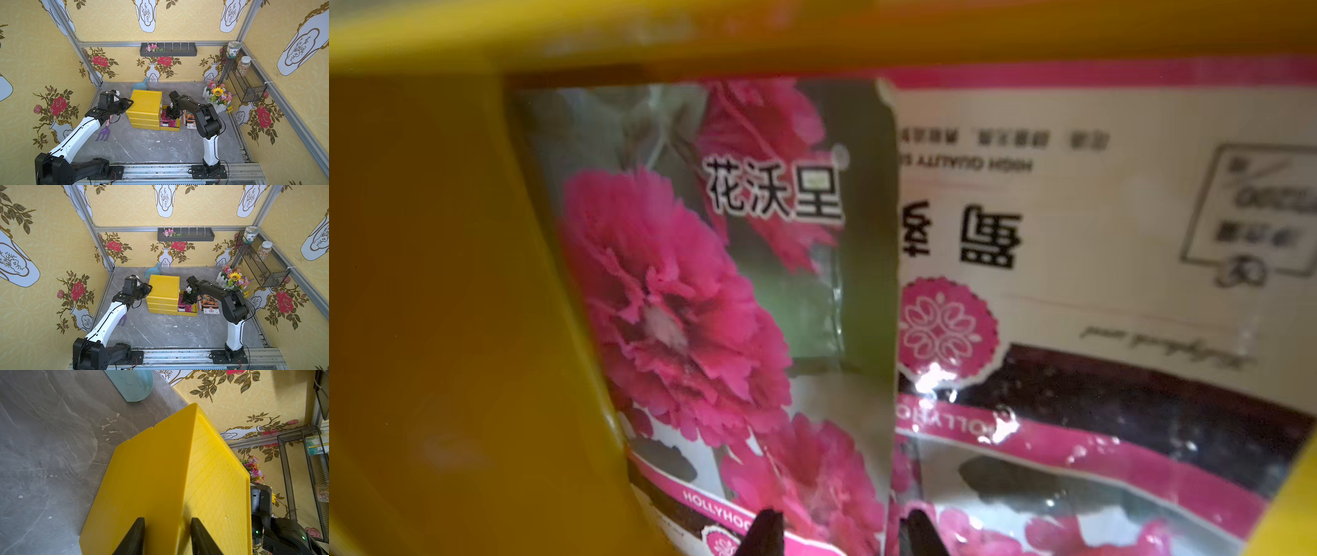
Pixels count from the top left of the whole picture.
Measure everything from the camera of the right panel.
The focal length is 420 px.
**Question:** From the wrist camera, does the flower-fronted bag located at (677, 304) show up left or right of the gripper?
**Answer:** left

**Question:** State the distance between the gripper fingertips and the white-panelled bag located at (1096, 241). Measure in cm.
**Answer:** 7.7 centimetres

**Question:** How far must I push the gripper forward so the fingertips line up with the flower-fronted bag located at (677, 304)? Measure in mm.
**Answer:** 23 millimetres

